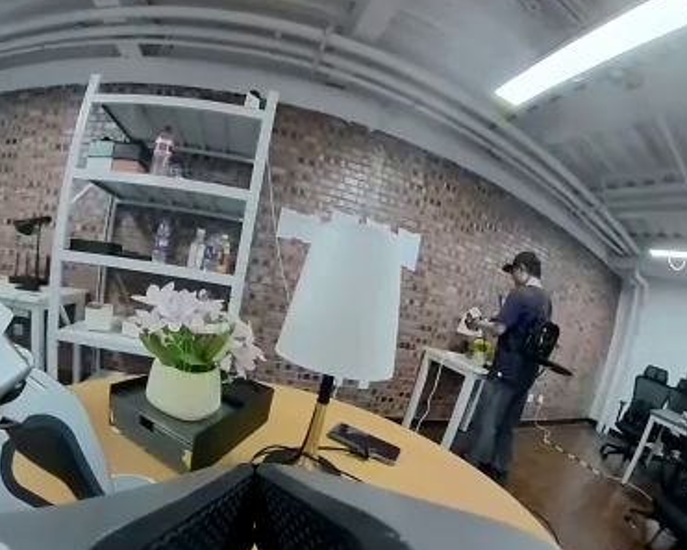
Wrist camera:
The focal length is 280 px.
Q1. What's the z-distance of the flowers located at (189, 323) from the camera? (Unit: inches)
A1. 12.9 inches

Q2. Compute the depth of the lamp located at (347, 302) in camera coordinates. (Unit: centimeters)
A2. 30.5 centimeters

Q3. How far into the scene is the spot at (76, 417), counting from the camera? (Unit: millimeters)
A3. 101 millimeters

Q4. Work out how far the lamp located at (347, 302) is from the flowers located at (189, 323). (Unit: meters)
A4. 0.211 meters

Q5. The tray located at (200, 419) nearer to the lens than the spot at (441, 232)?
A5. Yes

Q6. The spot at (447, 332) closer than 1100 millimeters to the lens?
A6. No

